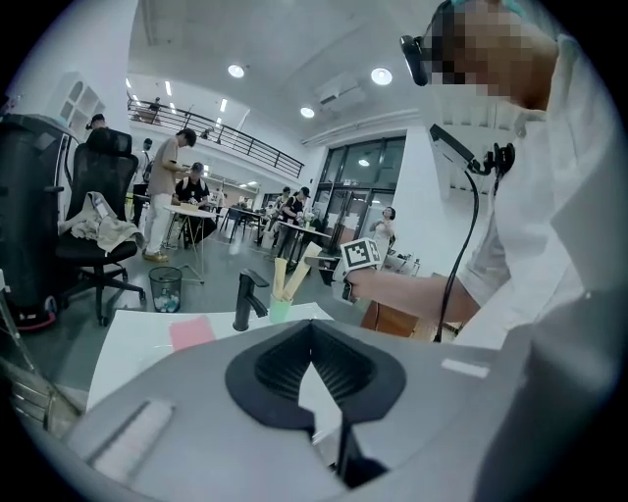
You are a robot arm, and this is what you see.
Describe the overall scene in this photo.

A wide fisheye view shows a bright indoor workspace with white walls, ceiling lights and an upper level behind a railing. Several people stand or sit around tables in the background, while a person in white with a head-mounted device is close by on the right. Part of a grey device with black jaws fills the bottom of the view.

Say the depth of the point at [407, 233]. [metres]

3.17

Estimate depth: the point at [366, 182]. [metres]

4.43

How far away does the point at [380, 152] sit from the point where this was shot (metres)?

4.09

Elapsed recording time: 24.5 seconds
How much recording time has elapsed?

24.5 seconds

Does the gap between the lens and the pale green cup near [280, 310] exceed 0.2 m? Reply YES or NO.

YES

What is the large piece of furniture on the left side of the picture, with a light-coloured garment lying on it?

It is a black office chair on wheels.

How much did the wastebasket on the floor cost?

Can't tell from the photo.

